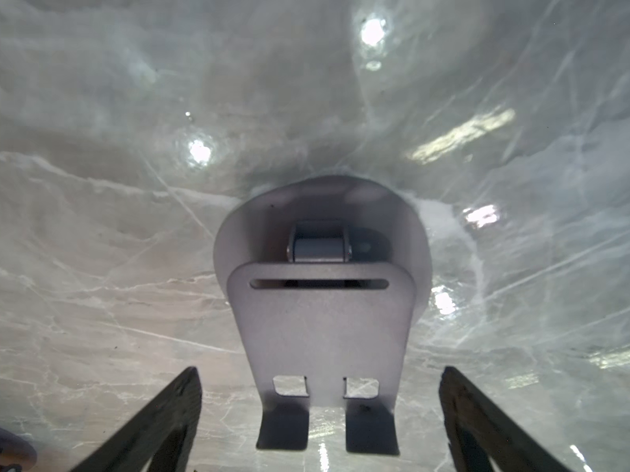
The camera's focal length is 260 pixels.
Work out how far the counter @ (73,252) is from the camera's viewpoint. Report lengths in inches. 4 in or so.
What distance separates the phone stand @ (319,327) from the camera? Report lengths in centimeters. It's 9 cm away.
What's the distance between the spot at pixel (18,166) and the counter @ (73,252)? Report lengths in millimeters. About 34 mm apart.
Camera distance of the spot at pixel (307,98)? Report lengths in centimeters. That's 8 cm.
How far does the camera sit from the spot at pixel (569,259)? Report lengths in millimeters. Its depth is about 98 mm.
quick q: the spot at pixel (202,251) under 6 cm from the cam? No
